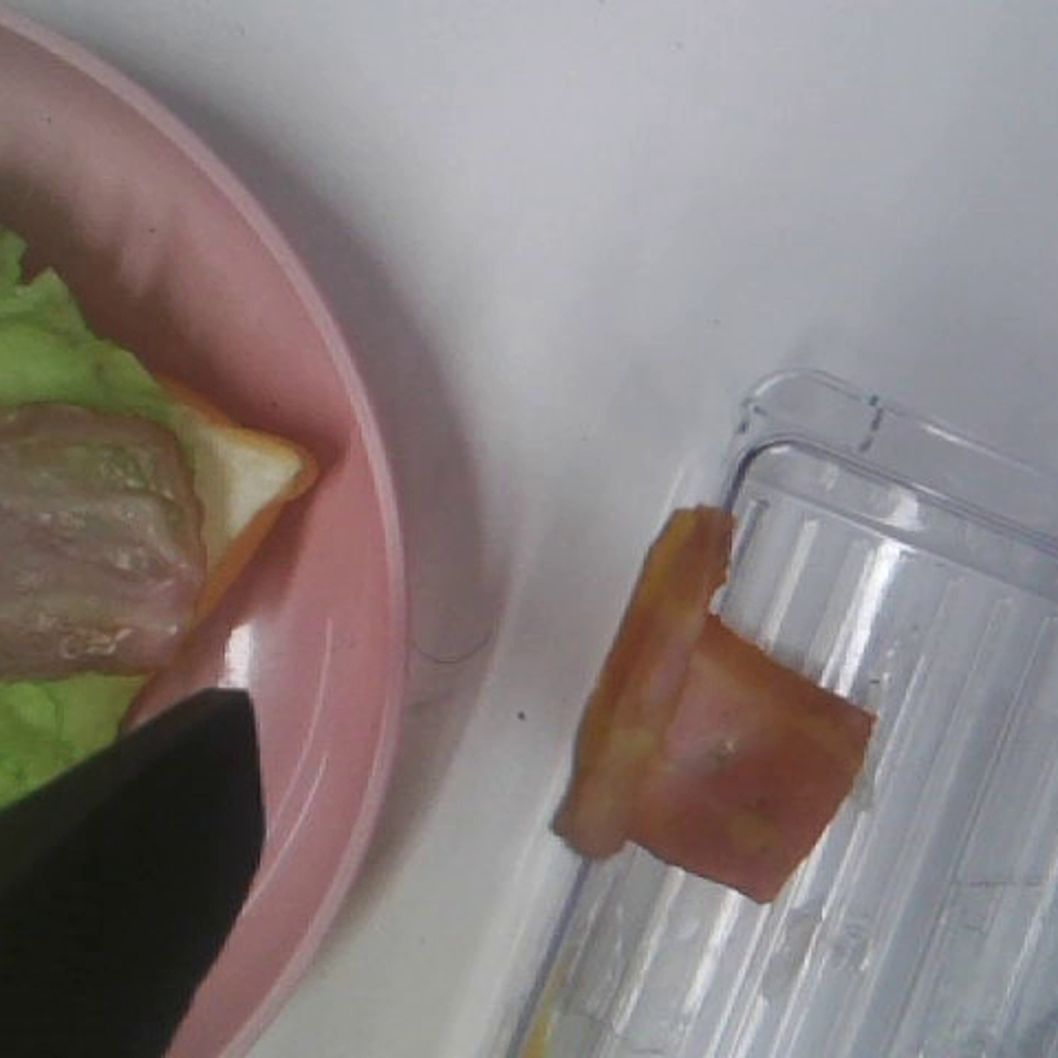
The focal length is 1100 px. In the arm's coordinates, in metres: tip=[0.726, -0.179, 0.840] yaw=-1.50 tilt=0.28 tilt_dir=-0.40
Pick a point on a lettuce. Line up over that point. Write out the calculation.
Lettuce: at (40, 353)
Where the gripper would land: (666, 724)
Offset right in the image: about -0.091 m
Offset up in the image: about 0.045 m
Image right, in the arm's axes = (cos(yaw), sin(yaw)) = (cos(-1.50), sin(-1.50)) = (0.071, -0.997)
Image up, in the arm's axes = (-sin(yaw), cos(yaw)) = (0.997, 0.071)
Move = offset right * image right + offset up * image up = -0.091 * (0.071, -0.997) + 0.045 * (0.997, 0.071) = (0.038, 0.094) m
Target = tip + move = (0.726, -0.179) + (0.038, 0.094) = (0.764, -0.085) m
Length of the move = sqrt(0.038^2 + 0.094^2) = 0.101 m
Lined up to begin with (within 0.02 m)? 0.101 >= 0.02, so no
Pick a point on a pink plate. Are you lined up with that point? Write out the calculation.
Pink plate: at (184, 274)
Where the gripper would land: (666, 724)
Offset right in the image: about -0.076 m
Offset up in the image: about 0.059 m
Image right, in the arm's axes = (cos(yaw), sin(yaw)) = (cos(-1.50), sin(-1.50)) = (0.071, -0.997)
Image up, in the arm's axes = (-sin(yaw), cos(yaw)) = (0.997, 0.071)
Move = offset right * image right + offset up * image up = -0.076 * (0.071, -0.997) + 0.059 * (0.997, 0.071) = (0.053, 0.080) m
Target = tip + move = (0.726, -0.179) + (0.053, 0.080) = (0.779, -0.099) m
Length of the move = sqrt(0.053^2 + 0.080^2) = 0.096 m
Lined up (within 0.02 m)? 0.096 >= 0.02, so no
